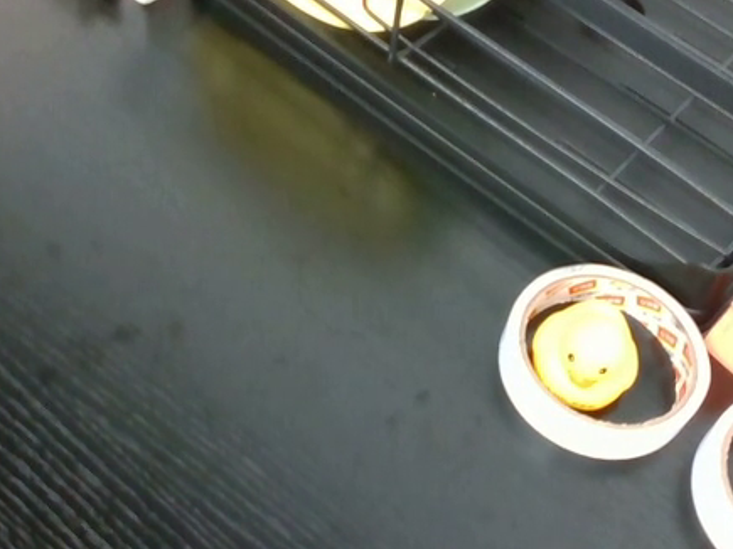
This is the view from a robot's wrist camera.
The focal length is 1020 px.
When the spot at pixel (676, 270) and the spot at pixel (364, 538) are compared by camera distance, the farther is the spot at pixel (676, 270).
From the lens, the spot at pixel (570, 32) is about 22.8 in away.
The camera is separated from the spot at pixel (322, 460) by 16.4 in.
